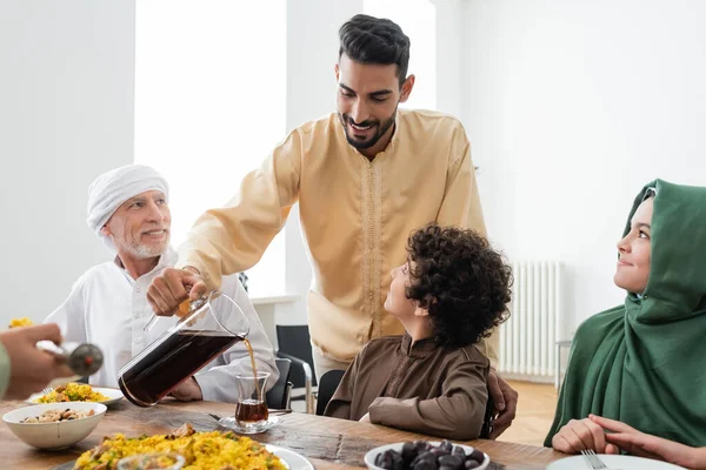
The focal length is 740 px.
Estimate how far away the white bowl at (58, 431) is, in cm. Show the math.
Edge pixels: (2, 420), (105, 413)
Physical size ≈ 19.5 cm
Apparent size = √((105 − 2)² + (420 − 413)²) = 103 px
Distance = focal length × physical size ÷ apparent size = 740 × 19.5 ÷ 103 = 140.1 cm
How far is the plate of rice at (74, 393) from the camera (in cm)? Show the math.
Edge pixels: (31, 396), (123, 398)
Physical size ≈ 22.2 cm
Apparent size = √((123 − 31)² + (398 − 396)²) = 92 px
Distance = focal length × physical size ÷ apparent size = 740 × 22.2 ÷ 92 = 178.6 cm
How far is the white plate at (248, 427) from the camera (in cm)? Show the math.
Edge pixels: (218, 423), (278, 422)
Physical size ≈ 12.8 cm
Apparent size = √((278 − 218)² + (423 − 422)²) = 60 px
Distance = focal length × physical size ÷ apparent size = 740 × 12.8 ÷ 60 = 157.9 cm
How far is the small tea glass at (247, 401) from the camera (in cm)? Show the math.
Edge pixels: (244, 374), (244, 433)
Physical size ≈ 12.5 cm
Apparent size = 433 − 374 = 59 px
Distance = focal length × physical size ÷ apparent size = 740 × 12.5 ÷ 59 = 156.8 cm
